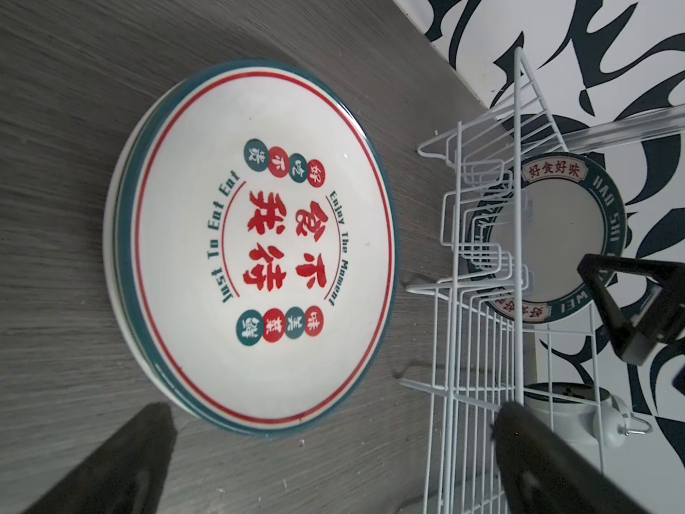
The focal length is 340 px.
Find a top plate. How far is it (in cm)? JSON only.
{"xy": [253, 242], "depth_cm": 20.9}
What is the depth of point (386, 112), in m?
0.357
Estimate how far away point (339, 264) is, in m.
0.256
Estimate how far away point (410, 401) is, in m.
0.340
